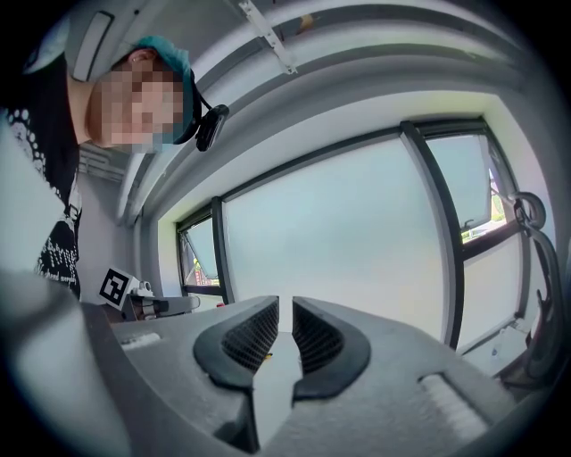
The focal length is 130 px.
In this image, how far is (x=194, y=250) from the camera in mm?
1593

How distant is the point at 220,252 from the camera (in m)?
1.12

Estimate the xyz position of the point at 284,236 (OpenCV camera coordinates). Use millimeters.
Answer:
(-20, 58, 998)

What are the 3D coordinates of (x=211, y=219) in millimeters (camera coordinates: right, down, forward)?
(-763, -102, 1273)

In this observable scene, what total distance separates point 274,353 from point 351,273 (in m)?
0.62

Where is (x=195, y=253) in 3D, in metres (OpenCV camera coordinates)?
(-1.214, 0.331, 1.594)

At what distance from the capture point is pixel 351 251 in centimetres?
79.9

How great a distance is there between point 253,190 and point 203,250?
3.320 ft

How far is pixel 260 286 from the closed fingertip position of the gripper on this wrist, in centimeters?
105.0

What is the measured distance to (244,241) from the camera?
45.26 inches

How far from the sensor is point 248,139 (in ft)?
2.45

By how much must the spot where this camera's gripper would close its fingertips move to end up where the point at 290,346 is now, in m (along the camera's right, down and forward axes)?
(0.021, 0.431, 0.347)

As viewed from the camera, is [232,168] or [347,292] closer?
[347,292]

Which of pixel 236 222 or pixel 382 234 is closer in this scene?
pixel 382 234

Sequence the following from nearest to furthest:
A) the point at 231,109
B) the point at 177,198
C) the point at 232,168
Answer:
the point at 231,109 < the point at 232,168 < the point at 177,198

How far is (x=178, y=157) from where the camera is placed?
0.87 m

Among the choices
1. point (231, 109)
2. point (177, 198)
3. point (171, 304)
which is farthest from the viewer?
point (177, 198)

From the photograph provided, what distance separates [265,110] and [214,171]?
21.35 inches

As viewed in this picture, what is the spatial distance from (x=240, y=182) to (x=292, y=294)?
38.70 inches

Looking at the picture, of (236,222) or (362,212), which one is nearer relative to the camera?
(362,212)

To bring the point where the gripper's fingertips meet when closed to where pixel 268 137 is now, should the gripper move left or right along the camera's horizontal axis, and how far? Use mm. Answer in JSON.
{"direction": "left", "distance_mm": 100}

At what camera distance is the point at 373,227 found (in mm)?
756

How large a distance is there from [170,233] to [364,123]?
7.376 ft

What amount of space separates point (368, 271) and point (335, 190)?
0.57 meters

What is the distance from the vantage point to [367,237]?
76.7 centimetres

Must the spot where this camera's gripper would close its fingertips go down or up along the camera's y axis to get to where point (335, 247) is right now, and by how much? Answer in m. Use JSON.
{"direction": "down", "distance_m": 0.067}

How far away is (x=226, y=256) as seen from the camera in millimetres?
1155
